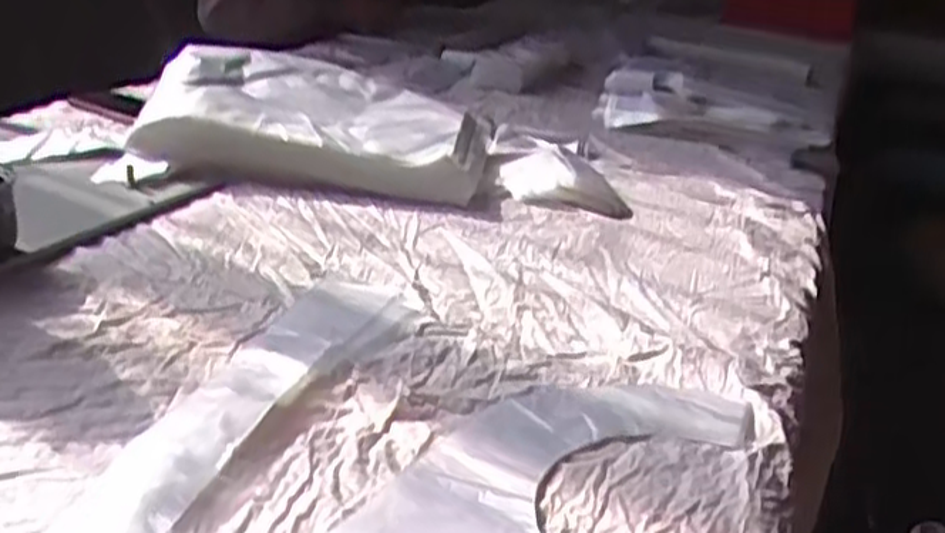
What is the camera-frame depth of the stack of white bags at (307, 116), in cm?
110.4
